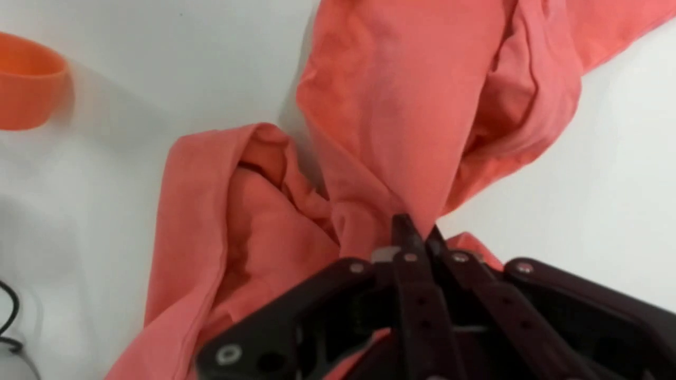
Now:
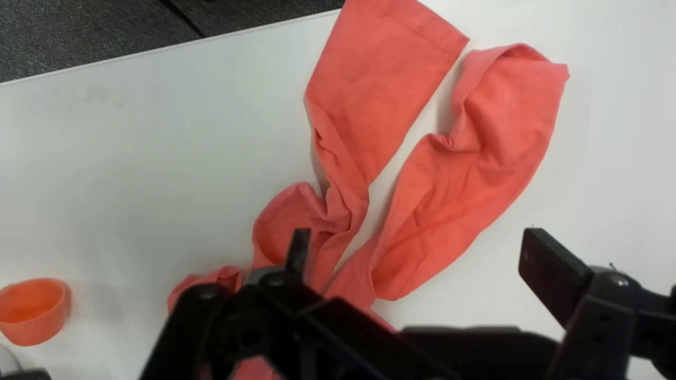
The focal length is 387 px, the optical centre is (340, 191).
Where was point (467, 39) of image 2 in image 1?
out of view
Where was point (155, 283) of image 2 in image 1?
[205, 120]
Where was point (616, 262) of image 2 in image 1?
out of view
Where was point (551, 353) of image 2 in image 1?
on the gripper
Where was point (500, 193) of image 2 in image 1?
out of view
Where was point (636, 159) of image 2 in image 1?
out of view
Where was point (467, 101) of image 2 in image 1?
out of view
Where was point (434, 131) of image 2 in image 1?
out of view
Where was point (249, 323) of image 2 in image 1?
on the gripper
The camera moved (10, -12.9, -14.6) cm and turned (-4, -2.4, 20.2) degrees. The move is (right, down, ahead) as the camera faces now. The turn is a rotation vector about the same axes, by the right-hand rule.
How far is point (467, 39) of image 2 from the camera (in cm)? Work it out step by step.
Match in image 1: out of view, so can't triangulate
Depth ≈ 33.4 cm
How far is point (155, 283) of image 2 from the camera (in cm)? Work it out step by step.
Match in image 1: (205, 120)
Lens distortion: small
Without the rotation = (205, 120) rotated by (4, 2.4, -20.2) degrees = (201, 142)
Disparity in y = 142 - 283 = -141 px
Pixels from centre = 142 - 191 = -49 px
Depth = (focal length · move down - pixels from centre · move ahead) / disparity = (387 · (-12.9) - (-49) · (-14.6)) / (-141) = (-4992.3 - 715.4) / (-141) = -5707.7 / (-141) = 40.5 cm
